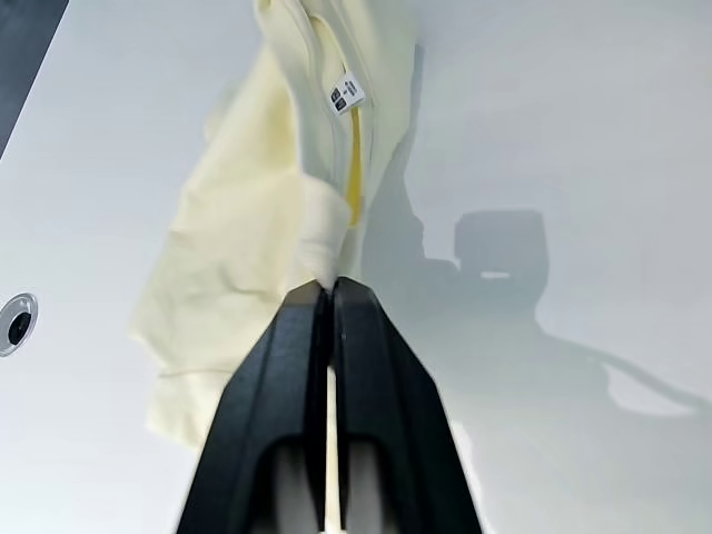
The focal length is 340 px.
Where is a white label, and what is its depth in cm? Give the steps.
Location: (348, 92)
Edges: (336, 82), (351, 107)
Span in pixels = √((351 − 336)² + (107 − 82)²) = 29 px
Physical span ≈ 1.4 cm
Distance from the camera = focal length × physical span ÷ span in pixels = 340 × 1.4 ÷ 29 = 16.4 cm
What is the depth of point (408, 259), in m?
0.21
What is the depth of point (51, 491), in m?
0.25
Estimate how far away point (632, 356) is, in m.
0.16
